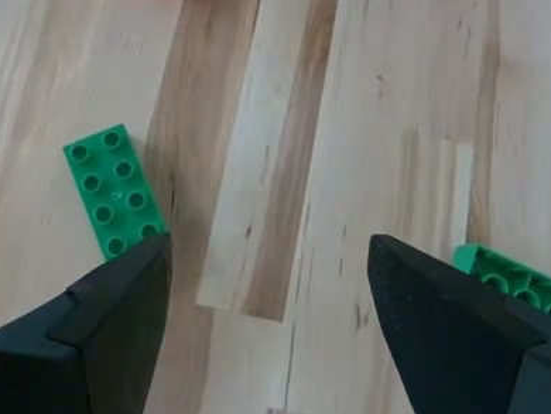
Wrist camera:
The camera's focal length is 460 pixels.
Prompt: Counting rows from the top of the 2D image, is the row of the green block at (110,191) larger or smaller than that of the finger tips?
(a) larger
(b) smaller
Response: b

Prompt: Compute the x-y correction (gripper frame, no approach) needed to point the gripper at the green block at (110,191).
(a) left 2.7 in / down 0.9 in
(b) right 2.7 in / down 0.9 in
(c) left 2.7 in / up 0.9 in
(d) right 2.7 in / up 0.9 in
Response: a

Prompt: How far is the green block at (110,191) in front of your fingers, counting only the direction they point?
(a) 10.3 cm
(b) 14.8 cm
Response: a

